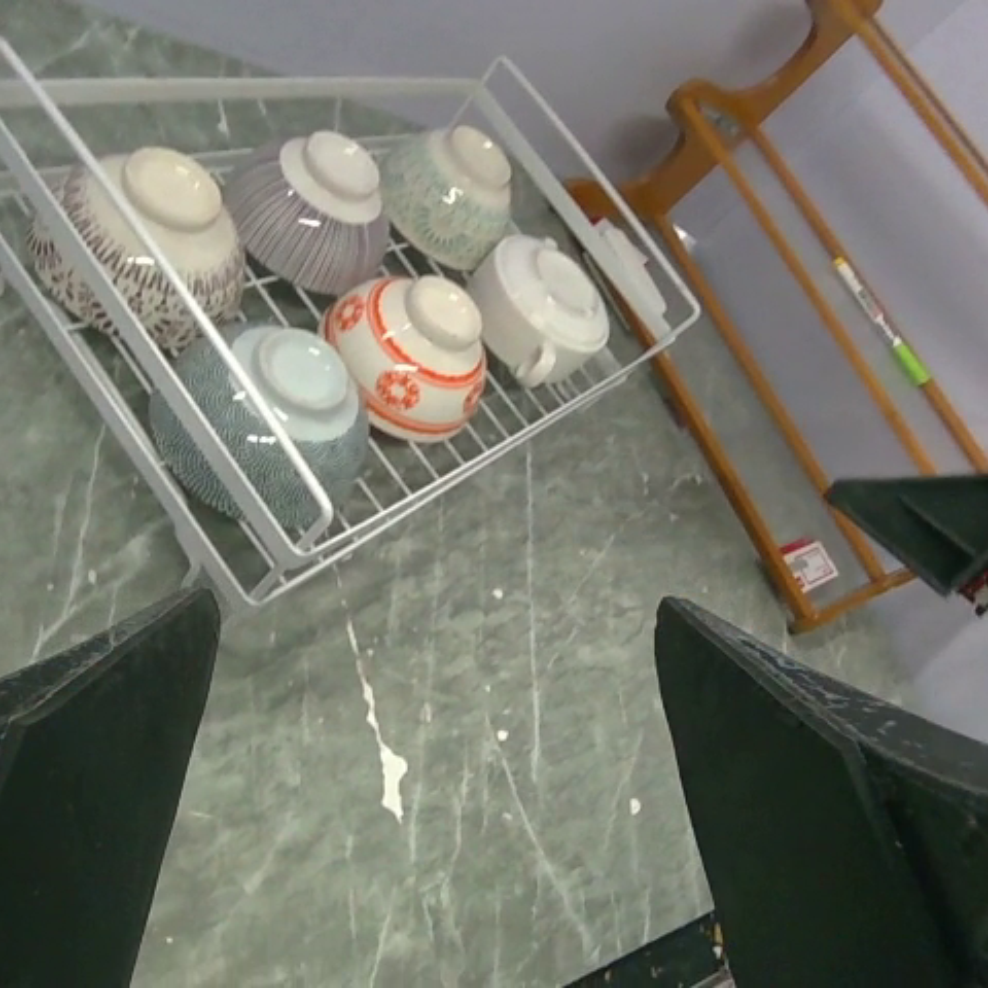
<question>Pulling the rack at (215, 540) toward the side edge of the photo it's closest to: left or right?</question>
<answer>left</answer>
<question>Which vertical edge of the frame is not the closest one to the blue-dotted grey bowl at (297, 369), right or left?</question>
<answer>right</answer>
